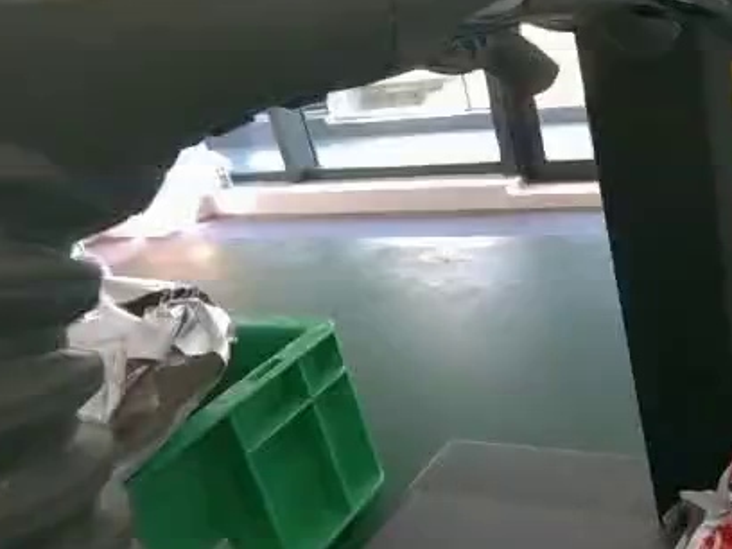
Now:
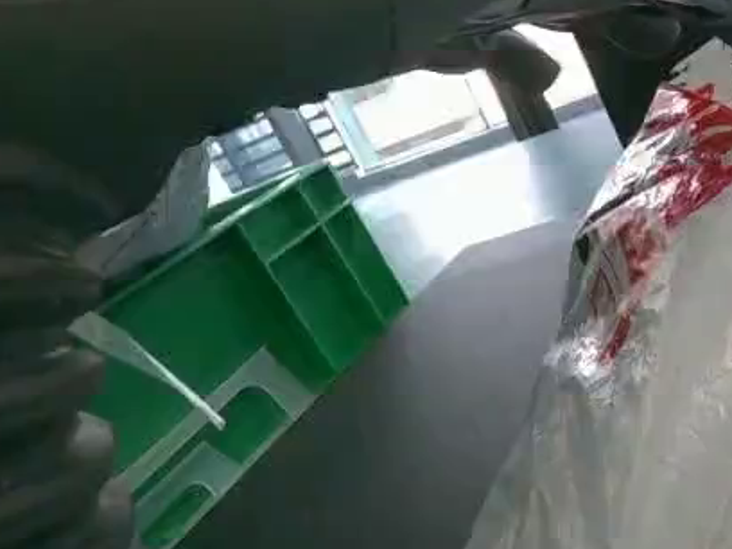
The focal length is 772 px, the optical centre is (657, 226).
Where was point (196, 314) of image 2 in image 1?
[165, 513]
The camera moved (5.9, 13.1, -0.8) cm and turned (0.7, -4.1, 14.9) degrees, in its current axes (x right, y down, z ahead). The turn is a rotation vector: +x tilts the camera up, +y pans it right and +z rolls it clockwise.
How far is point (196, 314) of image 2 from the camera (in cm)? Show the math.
In image 1: (165, 513)
Lens distortion: small
Corrected for the turn = (165, 513) rotated by (-0.7, 4.1, -14.9) degrees = (323, 619)
Disparity in y = 619 - 314 = 305 px
Pixels from centre = 619 - 226 = 393 px
Depth = (focal length * move down - pixels from centre * move ahead) / disparity = (772 * 13.1 - 393 * (-0.8)) / 305 = (10113.2 - (-314.4)) / 305 = 10427.6 / 305 = 34.2 cm
